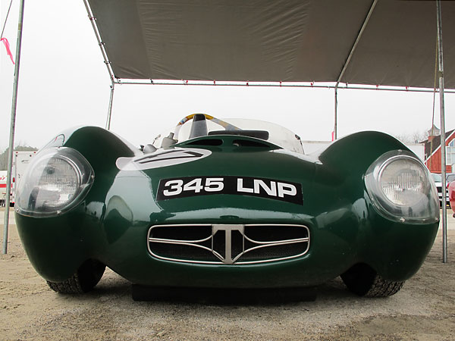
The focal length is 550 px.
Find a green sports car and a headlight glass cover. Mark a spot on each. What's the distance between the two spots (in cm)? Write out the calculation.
Green sports car: pixel (225, 211), depth ≈ 187.1 cm
Headlight glass cover: pixel (54, 183), depth ≈ 198.3 cm
Offset across the image ≈ 62.8 cm
Depth offset = 198.3 - 187.1 = 11.2 cm
Straight-line distance = √(offset across the image² + depth offset²) = √(62.8² + 11.2²) = 63.8 cm
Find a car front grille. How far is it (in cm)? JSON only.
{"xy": [227, 243], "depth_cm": 186.8}
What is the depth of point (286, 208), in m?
1.898
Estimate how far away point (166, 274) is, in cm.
189.2
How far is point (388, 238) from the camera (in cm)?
194.4
